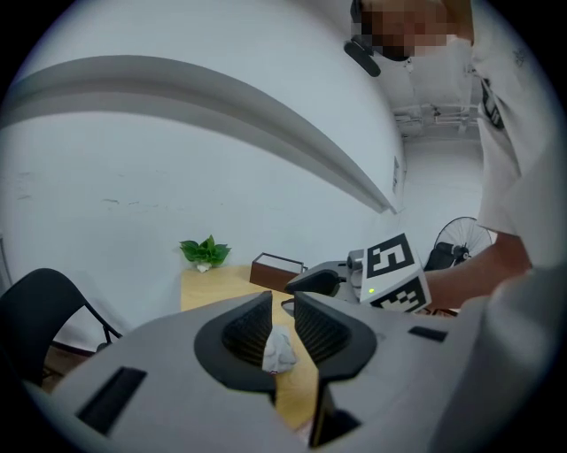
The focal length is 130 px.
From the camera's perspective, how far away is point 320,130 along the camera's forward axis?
1.962ft

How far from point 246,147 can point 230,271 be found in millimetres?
591

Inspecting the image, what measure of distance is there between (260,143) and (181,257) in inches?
25.67

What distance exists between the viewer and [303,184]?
0.82 m

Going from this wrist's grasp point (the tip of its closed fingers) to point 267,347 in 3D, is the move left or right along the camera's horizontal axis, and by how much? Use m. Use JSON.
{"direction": "left", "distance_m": 0.042}

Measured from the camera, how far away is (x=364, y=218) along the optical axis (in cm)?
150.4

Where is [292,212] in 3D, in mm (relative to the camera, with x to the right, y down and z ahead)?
(59, -78, 811)

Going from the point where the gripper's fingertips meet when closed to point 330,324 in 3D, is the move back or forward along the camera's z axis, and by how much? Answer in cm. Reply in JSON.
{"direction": "back", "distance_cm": 5.1}

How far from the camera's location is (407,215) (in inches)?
81.03

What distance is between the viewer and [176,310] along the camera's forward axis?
19.65 inches

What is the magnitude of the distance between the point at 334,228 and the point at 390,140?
5.675 feet

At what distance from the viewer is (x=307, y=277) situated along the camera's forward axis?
0.22 metres

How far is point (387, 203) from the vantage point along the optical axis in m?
1.71

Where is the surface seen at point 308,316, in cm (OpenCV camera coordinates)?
(1.7, 6.1, 7.9)

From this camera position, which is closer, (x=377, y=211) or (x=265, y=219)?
(x=265, y=219)

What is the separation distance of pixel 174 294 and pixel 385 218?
2840 mm

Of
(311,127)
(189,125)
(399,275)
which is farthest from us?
(311,127)

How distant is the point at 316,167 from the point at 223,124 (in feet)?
2.05

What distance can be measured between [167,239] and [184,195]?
0.20 metres

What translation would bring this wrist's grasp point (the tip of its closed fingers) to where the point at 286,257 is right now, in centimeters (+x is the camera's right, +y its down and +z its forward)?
(1.4, 15.2, 74.0)

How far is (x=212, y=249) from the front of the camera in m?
0.53

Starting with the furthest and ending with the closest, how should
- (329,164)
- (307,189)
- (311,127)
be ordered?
(329,164) > (307,189) > (311,127)

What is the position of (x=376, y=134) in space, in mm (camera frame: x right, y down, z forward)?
(1014, -983, 1106)

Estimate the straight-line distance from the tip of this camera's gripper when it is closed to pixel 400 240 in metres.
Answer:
0.13

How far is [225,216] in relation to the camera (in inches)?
22.97

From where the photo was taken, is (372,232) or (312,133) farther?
(372,232)

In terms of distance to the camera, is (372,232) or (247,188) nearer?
(247,188)
